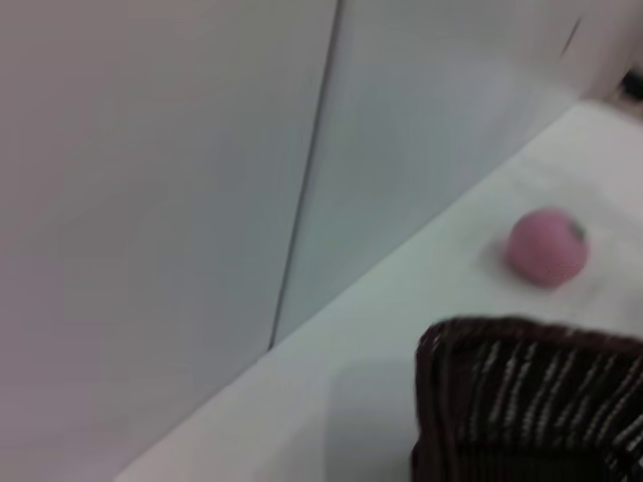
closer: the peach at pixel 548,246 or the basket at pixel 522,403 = the basket
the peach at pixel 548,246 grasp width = 62 mm
